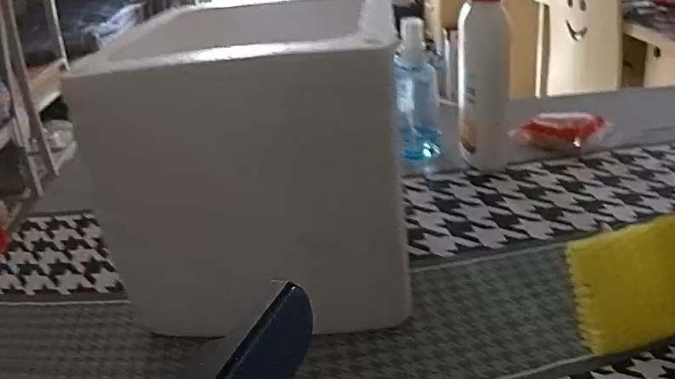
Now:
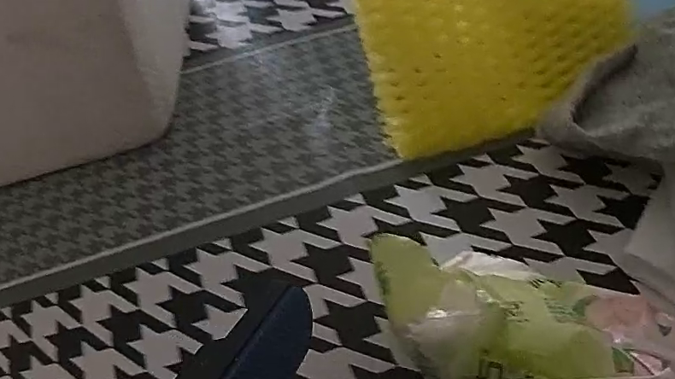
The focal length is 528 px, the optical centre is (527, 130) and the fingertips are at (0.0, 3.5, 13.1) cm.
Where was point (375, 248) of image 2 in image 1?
out of view
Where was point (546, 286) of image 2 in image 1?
out of view
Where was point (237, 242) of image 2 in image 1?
out of view
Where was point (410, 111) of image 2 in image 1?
[605, 325]
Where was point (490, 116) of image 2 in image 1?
[654, 327]
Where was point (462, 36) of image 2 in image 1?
[639, 275]
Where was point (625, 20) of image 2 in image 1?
out of view
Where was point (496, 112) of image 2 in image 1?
[658, 324]
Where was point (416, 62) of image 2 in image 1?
[609, 292]
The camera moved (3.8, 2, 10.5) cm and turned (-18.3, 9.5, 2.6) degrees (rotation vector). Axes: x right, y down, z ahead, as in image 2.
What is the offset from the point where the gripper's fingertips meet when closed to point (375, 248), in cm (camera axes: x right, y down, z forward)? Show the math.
Same point in image 1: out of view, so can't triangulate
Depth by eye ~ 12.4 cm
Right of the camera ~ -3.8 cm
Down from the camera ~ 2.9 cm
From the fingertips = (right, down, depth) - fingertips = (-3.8, 2.9, 12.4) - (0.0, 3.5, 13.1) = (-3.8, -0.6, -0.7) cm
Would closing now pinch that exact spot? maybe
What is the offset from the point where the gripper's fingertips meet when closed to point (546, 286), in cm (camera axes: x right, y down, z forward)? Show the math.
Same point in image 1: out of view, so can't triangulate
Depth by eye ~ 11.8 cm
Right of the camera = (x - centre x) * depth / focal length = (546 - 527) * 11.8 / 528 = 0.4 cm
Down from the camera = (y - centre y) * depth / focal length = (286 - 130) * 11.8 / 528 = 3.5 cm
From the fingertips = (right, down, depth) - fingertips = (0.4, 3.5, 11.8) - (0.0, 3.5, 13.1) = (0.4, 0.0, -1.3) cm
Would closing now pinch that exact spot? yes
